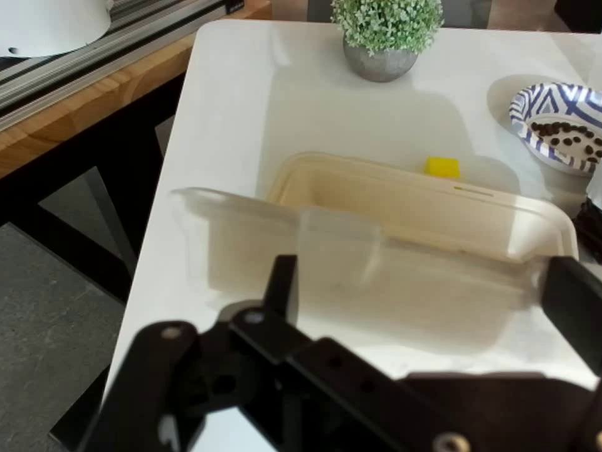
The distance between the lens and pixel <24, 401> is 1043 millimetres.
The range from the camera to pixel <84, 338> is 1136 millimetres.
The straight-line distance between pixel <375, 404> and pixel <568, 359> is 130 millimetres.
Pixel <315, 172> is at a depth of 393 millimetres.
